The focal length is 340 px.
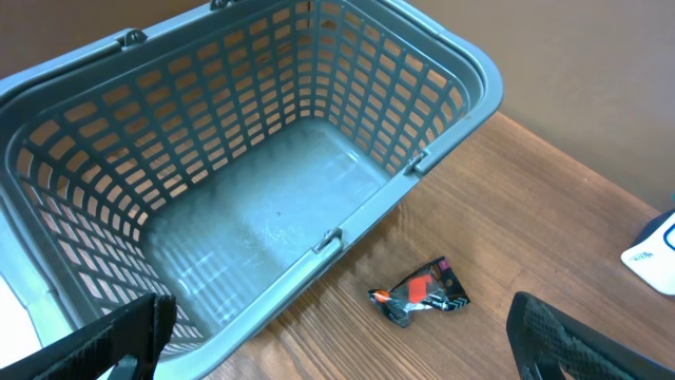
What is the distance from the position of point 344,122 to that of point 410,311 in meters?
0.317

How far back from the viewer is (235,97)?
46.8 cm

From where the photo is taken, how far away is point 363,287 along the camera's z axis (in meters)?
0.506

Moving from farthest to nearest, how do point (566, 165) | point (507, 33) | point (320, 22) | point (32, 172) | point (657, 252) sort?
point (566, 165)
point (507, 33)
point (657, 252)
point (320, 22)
point (32, 172)

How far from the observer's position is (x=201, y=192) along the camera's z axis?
525 mm

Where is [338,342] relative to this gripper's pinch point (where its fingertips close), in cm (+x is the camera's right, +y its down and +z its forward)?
(0.1, 17.3, 37.0)

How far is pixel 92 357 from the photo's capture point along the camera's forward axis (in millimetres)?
69

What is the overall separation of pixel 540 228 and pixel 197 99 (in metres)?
0.575

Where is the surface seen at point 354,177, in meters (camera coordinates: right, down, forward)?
(0.028, -0.021, 0.568)

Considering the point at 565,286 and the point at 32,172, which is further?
the point at 565,286

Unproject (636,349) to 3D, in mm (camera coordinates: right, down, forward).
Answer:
(437, 233, 496)

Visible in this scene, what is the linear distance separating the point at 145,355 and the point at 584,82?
73.0cm

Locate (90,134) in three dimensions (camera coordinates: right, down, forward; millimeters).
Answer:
(-260, -59, 355)

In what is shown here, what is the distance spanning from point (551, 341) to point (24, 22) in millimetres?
604

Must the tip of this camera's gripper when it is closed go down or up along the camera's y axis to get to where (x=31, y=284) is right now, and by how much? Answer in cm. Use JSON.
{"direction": "down", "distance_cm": 2.6}

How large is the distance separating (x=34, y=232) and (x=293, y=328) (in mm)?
317

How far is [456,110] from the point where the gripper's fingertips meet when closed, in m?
0.345

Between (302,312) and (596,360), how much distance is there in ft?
1.480

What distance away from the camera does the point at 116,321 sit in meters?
0.076

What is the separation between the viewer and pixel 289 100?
1.825 ft

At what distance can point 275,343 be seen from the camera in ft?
1.503

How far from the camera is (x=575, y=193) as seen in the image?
628 millimetres

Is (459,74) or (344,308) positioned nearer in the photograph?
(459,74)

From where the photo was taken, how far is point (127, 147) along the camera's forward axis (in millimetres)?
397

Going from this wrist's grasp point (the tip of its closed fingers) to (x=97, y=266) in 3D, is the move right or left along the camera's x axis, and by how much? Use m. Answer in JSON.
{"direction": "left", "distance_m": 0.209}

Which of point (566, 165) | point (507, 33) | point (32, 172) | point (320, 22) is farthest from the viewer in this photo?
point (566, 165)

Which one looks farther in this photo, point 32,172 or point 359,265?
point 359,265
